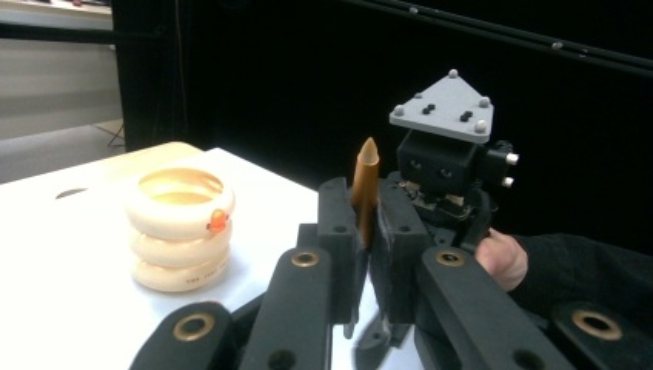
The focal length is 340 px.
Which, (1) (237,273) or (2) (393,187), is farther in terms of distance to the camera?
(1) (237,273)

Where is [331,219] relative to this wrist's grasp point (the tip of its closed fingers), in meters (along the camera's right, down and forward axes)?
(-0.008, 0.001, -0.032)

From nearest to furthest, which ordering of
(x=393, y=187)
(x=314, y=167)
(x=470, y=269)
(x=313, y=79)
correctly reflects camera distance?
(x=470, y=269), (x=393, y=187), (x=313, y=79), (x=314, y=167)

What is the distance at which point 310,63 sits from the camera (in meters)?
1.009

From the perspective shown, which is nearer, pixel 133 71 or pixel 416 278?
pixel 416 278

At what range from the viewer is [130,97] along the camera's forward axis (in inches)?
50.78

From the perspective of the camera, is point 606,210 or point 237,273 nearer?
point 237,273

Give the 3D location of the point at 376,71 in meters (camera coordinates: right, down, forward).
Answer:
(0.137, -0.310, 0.909)

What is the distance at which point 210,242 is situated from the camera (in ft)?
1.048

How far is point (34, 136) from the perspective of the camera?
142.7cm

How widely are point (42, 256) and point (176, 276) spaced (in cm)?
14.3

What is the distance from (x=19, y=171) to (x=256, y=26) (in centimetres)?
117.7

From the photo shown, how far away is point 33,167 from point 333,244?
184.5cm

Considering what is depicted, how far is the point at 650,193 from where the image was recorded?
692 mm

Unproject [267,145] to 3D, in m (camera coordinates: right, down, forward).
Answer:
(-0.210, -0.141, 1.185)

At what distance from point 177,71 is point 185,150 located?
865mm

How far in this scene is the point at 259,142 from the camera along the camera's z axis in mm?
1200

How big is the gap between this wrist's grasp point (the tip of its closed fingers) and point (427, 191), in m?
0.103

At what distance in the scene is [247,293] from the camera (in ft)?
1.155

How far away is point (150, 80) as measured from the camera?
1.305 m

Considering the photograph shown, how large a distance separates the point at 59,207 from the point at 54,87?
4.201ft

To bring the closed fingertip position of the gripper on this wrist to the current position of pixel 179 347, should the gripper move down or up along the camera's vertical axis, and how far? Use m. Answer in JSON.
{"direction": "down", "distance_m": 0.017}

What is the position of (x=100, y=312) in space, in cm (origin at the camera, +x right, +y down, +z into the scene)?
(-20.0, 11.2, 29.4)

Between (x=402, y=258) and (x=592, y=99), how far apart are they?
845 millimetres

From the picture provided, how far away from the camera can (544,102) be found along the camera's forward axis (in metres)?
0.739

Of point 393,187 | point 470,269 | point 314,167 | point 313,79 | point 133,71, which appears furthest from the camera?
point 133,71

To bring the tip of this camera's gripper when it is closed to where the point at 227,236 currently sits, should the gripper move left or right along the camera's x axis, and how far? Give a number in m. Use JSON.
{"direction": "left", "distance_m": 0.111}
